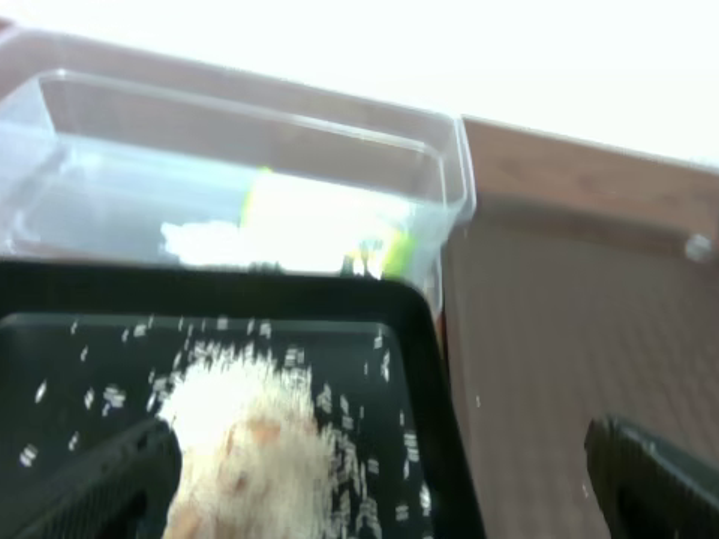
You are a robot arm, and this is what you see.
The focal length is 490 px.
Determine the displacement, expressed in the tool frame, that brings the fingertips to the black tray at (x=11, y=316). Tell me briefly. Move 0.220 meters left, 0.079 meters down and 0.175 meters forward.
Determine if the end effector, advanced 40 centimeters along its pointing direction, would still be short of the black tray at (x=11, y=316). nope
